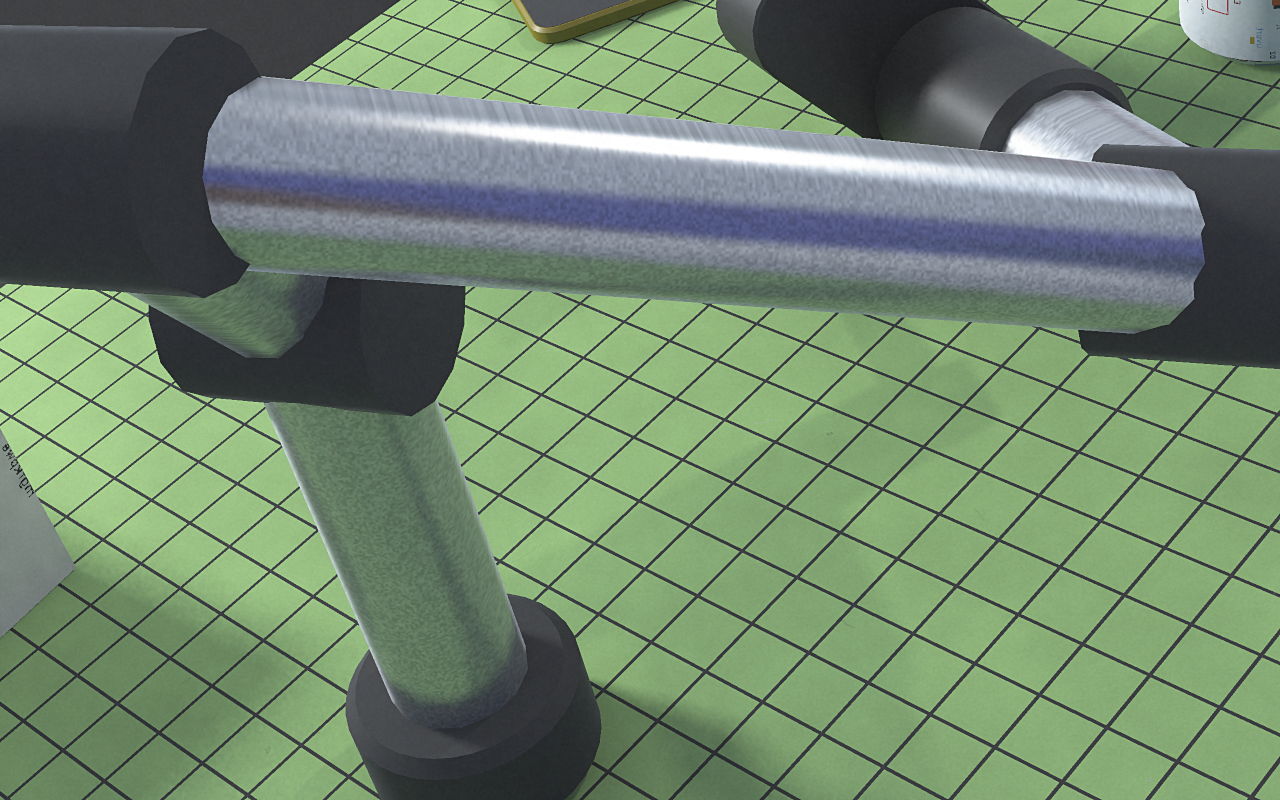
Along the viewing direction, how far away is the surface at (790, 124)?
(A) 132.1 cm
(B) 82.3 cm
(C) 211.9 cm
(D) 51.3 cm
(B)
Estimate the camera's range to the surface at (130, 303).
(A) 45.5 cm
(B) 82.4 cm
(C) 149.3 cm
(B)
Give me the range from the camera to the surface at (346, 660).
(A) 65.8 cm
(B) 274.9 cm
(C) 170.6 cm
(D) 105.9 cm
(A)
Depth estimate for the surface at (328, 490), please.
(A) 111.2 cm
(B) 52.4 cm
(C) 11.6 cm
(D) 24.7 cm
(B)
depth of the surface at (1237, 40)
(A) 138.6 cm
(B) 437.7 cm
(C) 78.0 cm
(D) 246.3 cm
(C)
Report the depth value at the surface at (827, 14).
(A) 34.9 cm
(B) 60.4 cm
(B)
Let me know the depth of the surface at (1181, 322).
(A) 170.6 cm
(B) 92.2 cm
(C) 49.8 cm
(C)
